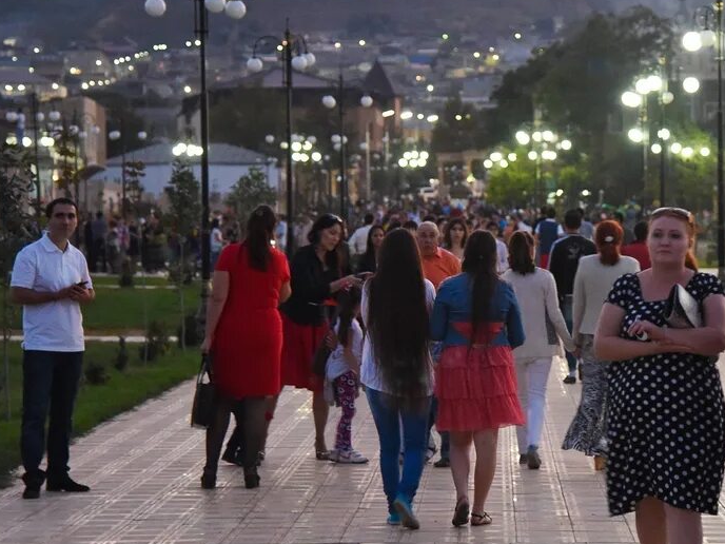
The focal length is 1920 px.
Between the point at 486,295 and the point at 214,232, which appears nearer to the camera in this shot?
the point at 486,295

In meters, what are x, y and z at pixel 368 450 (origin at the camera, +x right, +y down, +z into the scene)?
(0.04, 1.30, 14.02)

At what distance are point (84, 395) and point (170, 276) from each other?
10503 mm

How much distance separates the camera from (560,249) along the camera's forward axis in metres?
18.0

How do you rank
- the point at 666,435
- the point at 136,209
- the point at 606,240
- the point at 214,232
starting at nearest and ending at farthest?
the point at 666,435 < the point at 606,240 < the point at 214,232 < the point at 136,209

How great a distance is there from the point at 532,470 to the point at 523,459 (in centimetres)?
33

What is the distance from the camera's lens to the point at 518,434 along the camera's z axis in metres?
13.2

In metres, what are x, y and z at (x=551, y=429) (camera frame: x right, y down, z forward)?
(1.52, 1.26, 15.33)

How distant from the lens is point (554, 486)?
39.3 ft

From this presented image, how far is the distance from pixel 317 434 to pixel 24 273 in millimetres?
2664

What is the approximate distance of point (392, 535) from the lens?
10019 mm

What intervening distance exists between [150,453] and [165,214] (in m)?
16.8

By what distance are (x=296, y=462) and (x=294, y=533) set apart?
324cm

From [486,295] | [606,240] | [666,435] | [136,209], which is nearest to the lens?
[666,435]

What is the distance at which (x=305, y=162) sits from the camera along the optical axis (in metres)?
80.0

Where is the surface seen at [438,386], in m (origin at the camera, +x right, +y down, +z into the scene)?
(0.42, 0.62, 10.46)

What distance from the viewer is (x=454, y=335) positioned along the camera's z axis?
10.5 meters

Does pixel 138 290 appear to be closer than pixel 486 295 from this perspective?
No

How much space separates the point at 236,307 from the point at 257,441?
856 millimetres

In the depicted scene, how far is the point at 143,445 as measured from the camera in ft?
47.4

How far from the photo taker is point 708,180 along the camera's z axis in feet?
202

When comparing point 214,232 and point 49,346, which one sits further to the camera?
point 214,232

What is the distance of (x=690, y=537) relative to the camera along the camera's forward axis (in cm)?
751
